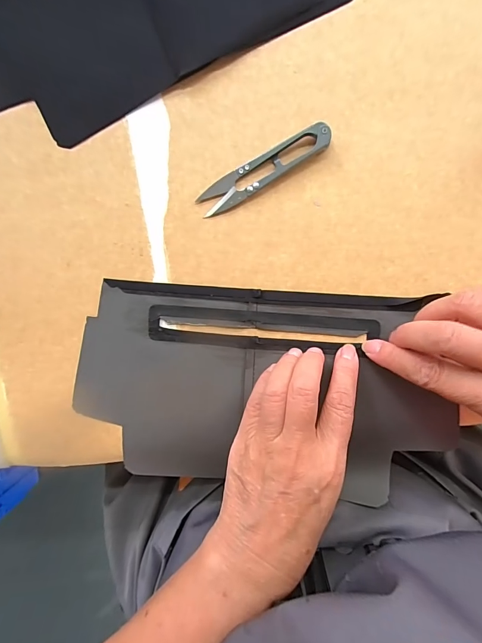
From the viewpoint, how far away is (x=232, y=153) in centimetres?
25.5

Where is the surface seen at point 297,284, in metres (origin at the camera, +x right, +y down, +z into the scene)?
(0.043, -0.028, 0.260)

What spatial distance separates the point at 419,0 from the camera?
0.23 m

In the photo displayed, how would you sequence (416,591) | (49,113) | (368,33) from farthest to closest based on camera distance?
(49,113) > (368,33) > (416,591)

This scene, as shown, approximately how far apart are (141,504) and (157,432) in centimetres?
15.8

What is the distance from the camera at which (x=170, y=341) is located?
0.27 metres

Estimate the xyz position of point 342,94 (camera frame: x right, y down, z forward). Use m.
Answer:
(0.072, -0.160, 0.241)

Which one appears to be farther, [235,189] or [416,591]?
[235,189]

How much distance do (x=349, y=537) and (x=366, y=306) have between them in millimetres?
170

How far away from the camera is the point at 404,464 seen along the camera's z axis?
0.33 metres

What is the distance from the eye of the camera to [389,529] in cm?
25.2

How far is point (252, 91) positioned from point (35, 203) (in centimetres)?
18.9

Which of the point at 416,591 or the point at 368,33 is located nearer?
the point at 416,591

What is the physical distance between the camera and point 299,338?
10.39 inches

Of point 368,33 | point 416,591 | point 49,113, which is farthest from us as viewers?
point 49,113

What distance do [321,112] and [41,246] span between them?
24.0 centimetres

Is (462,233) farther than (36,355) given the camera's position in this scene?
No

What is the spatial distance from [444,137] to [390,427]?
212 millimetres

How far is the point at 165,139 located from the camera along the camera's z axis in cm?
25.7

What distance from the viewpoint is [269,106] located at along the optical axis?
24.7cm

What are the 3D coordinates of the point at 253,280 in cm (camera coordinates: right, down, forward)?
(1.0, -3.2, 26.3)

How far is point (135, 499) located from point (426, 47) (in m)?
0.48

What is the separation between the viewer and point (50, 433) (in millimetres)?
296
